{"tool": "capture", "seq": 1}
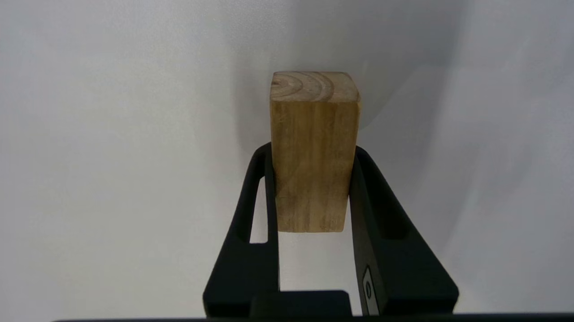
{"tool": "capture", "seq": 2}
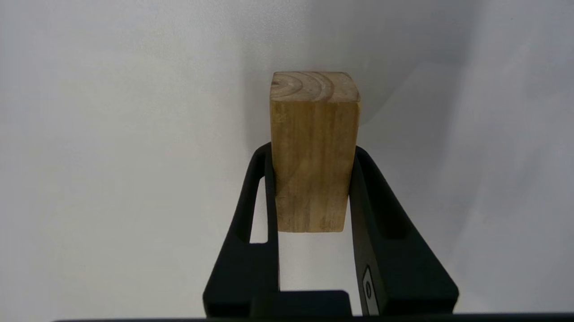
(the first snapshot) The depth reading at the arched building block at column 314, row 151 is 4.0 inches.
